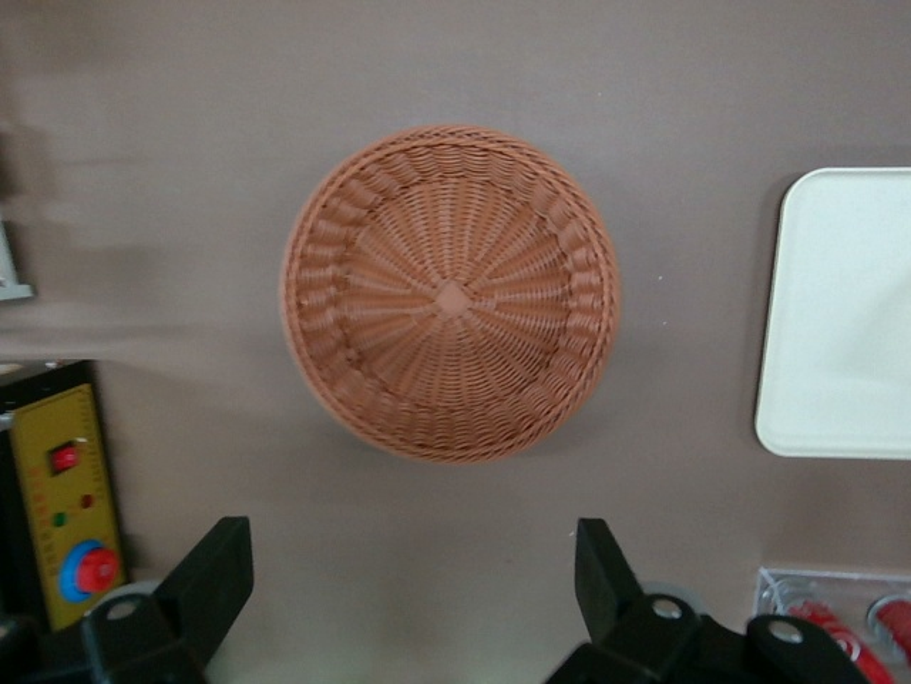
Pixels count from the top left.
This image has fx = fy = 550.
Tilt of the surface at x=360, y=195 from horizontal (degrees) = 52
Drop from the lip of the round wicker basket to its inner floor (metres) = 0.049
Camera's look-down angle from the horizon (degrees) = 78
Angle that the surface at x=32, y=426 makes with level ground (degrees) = 90
